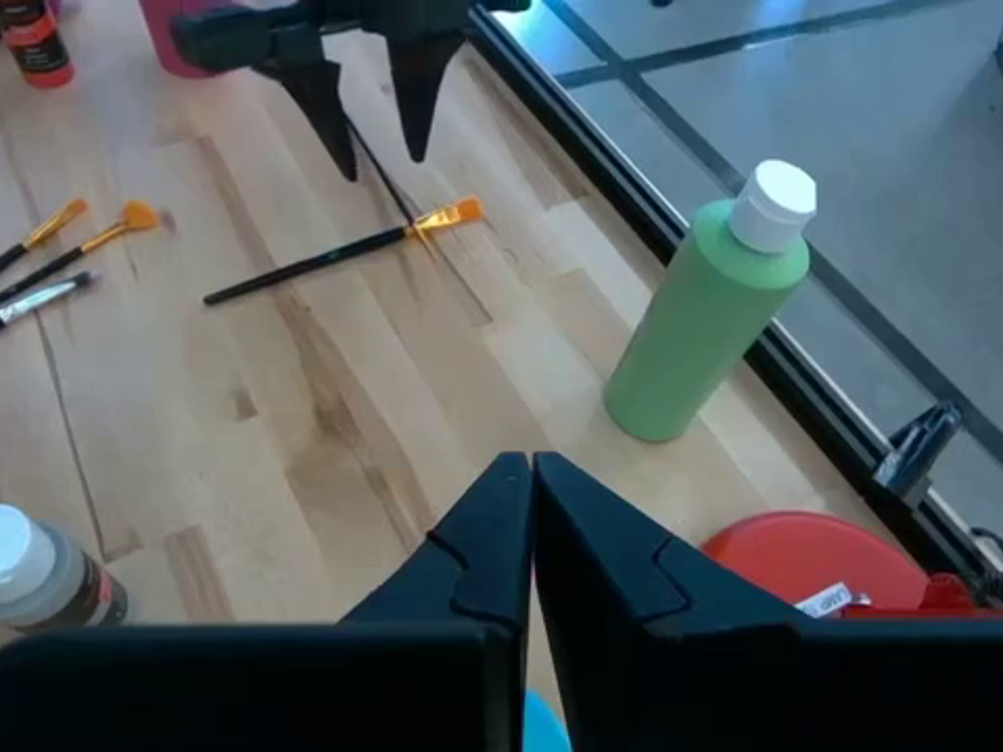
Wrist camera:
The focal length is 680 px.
Counting pixel columns from the left edge, does the workstation come before the middle column?
yes
To blur out the green bottle located at (740, 260) for privacy, which half of the image can stay sharp, left or right?
left
If this photo were cropped to just its right half, would most of the workstation survive the crop?
no
Sliding the camera sideways to get the green bottle located at (740, 260) out of the shot quickest, which way should it move, right or left?
left
Ranked by vertical place in the image, with rank 1 nearest the top edge, which of the green bottle located at (740, 260) or the workstation has the higher-numbered rank?
the workstation
